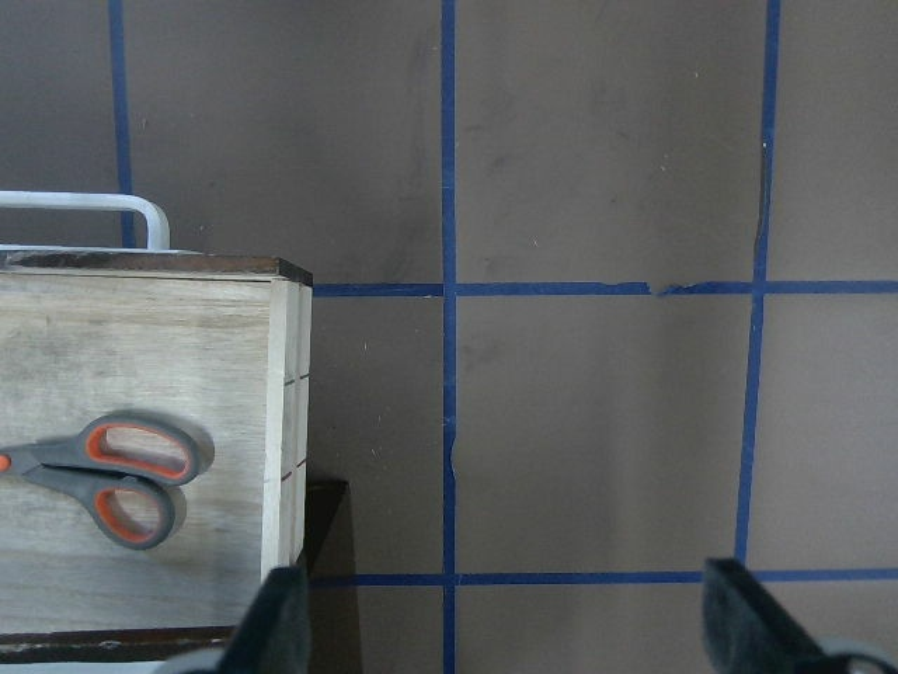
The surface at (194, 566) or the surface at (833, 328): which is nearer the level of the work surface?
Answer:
The surface at (833, 328) is lower.
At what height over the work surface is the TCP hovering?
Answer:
The drop is 13.8 inches.
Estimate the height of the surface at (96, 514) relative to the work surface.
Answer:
It's 5.3 inches up.
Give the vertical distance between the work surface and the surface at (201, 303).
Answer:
Its height is 4.3 inches.
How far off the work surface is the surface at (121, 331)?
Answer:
Its height is 4.3 inches.
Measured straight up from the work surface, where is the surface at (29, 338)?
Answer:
It's 4.3 inches up.
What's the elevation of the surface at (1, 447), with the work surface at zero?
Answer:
Its height is 4.7 inches.
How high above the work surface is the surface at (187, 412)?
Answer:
It's 4.6 inches up.
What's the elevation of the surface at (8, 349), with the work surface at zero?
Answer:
It's 4.3 inches up.
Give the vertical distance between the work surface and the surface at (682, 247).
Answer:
Its height is 0.0 inches.
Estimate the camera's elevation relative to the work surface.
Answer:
It's 19.7 inches up.
